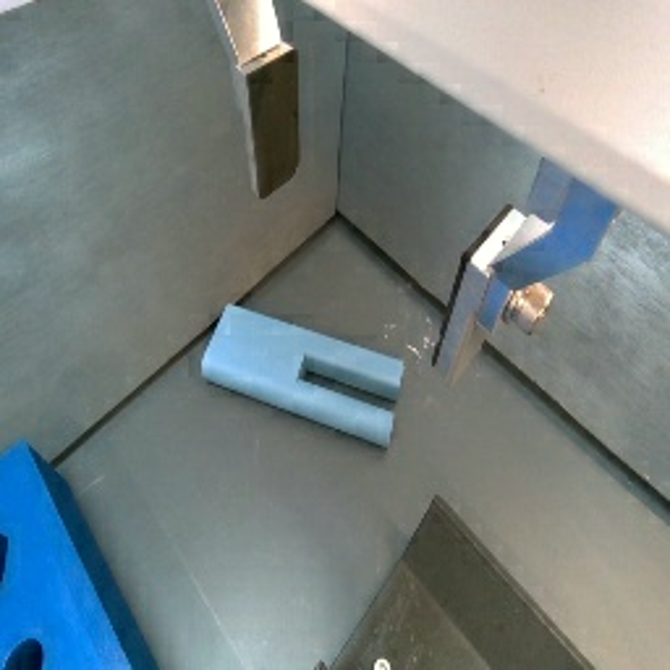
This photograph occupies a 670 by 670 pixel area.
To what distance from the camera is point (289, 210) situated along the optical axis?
1.261ft

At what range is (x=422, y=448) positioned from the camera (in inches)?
11.99

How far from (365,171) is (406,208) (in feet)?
0.175

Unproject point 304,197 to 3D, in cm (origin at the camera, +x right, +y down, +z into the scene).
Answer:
(-2.1, -10.1, 39.2)

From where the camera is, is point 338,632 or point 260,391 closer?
point 338,632

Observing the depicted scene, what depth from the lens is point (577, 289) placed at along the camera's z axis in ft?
1.000

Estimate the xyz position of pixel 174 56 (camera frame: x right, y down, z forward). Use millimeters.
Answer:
(-122, -169, 324)

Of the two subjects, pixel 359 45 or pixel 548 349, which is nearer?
pixel 548 349

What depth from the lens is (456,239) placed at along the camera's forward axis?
35.1 cm

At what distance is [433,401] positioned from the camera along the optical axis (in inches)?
12.71

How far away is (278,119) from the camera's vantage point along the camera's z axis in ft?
0.509

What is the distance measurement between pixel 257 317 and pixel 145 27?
18.8cm

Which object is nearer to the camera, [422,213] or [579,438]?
[579,438]

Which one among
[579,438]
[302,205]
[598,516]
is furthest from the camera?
[302,205]

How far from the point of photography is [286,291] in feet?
1.231

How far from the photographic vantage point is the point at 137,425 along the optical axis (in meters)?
0.314

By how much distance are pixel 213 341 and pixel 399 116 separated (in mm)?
229

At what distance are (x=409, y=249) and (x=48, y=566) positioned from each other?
0.313 meters

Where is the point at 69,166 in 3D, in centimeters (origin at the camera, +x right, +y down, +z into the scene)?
(-18.5, -9.3, 29.2)

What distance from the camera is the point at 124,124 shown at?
0.309 m

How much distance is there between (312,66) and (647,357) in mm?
331

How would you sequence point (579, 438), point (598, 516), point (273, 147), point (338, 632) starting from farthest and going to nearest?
point (579, 438) > point (598, 516) > point (338, 632) > point (273, 147)

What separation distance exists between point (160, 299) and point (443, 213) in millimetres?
244
